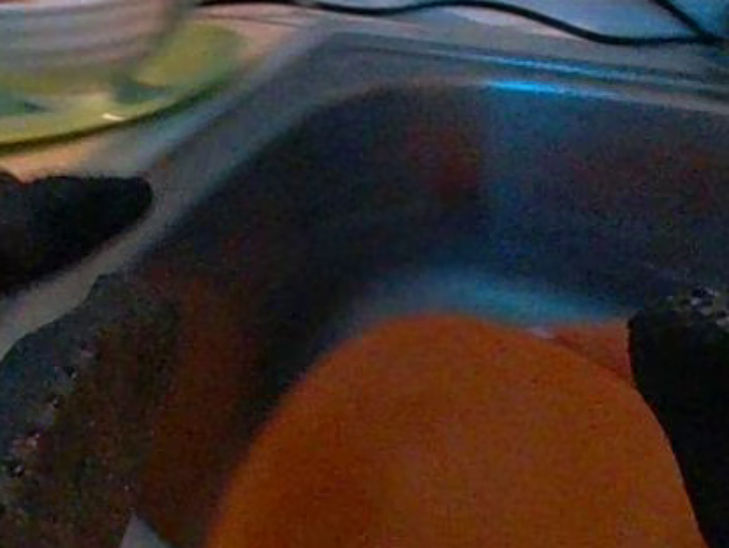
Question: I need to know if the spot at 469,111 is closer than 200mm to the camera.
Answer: no

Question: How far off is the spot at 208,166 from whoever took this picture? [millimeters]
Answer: It's 328mm away.

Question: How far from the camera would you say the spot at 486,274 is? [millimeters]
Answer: I'd say 473mm.

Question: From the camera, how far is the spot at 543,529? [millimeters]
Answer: The depth is 283mm.

